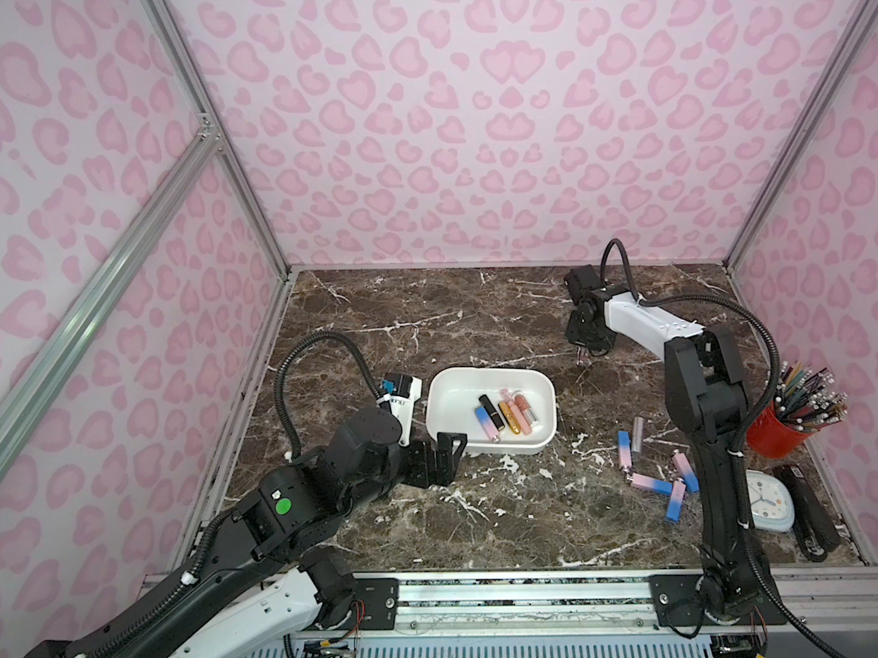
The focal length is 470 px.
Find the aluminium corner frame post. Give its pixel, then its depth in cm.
(188, 63), 85.0 cm
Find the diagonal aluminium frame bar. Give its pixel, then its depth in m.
(115, 269), 0.688 m
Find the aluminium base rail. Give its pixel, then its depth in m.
(829, 600), 0.762 m
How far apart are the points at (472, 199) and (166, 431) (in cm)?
77.8
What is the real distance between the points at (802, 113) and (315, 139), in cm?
100.7
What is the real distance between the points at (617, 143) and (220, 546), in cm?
97.9
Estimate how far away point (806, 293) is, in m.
1.018
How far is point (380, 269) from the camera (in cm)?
124.8
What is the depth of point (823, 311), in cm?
96.4
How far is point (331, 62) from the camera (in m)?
0.890
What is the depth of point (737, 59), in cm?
88.6
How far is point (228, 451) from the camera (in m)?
0.949
